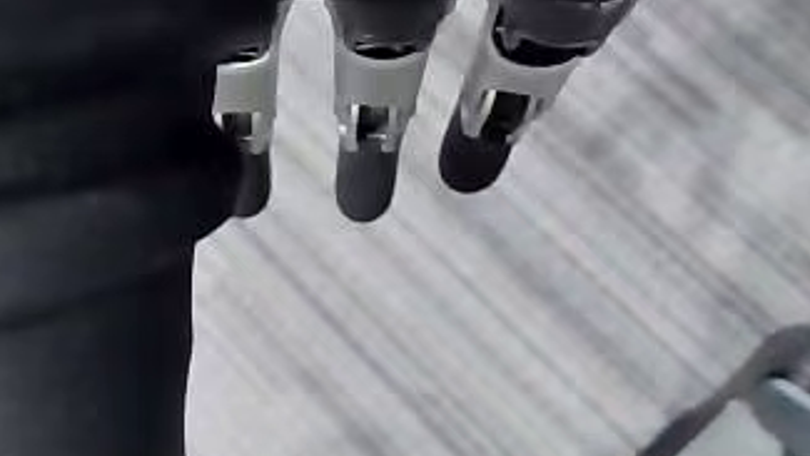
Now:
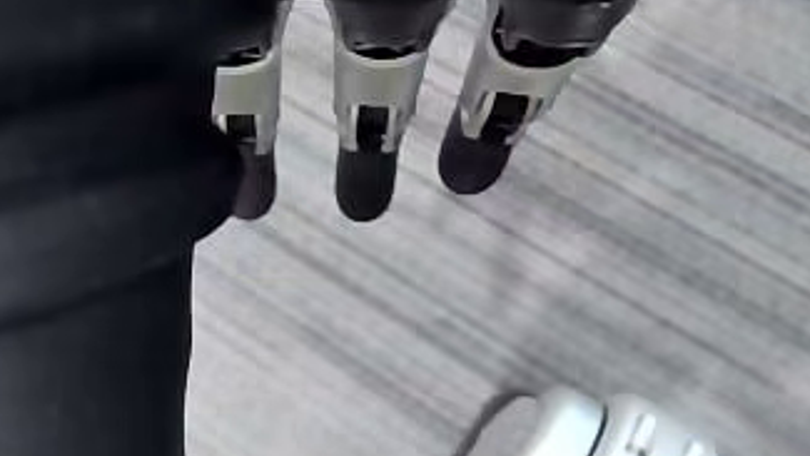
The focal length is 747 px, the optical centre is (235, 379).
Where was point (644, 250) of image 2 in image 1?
[631, 364]
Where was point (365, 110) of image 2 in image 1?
on the gripper
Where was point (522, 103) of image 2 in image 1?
on the gripper
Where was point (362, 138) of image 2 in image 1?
on the gripper
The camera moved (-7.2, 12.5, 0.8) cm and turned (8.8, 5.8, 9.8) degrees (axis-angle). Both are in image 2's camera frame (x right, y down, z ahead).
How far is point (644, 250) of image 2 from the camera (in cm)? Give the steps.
Same point in image 1: (631, 364)
Lens distortion: small
With the camera's turn undone = (631, 364) rotated by (-8.8, -5.8, -9.8) degrees = (541, 419)
Shift in y = 419 - 250 = 169 px
Pixels from centre = 419 - 379 = 40 px
Depth = (focal length · move down - pixels from centre · move ahead) / shift = (747 · 12.5 - 40 · 0.8) / 169 = (9337.5 - 32) / 169 = 9305.5 / 169 = 55.1 cm
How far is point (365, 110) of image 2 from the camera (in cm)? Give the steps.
Same point in image 1: it moves with the camera, so can't triangulate
Estimated depth ≈ 14.9 cm
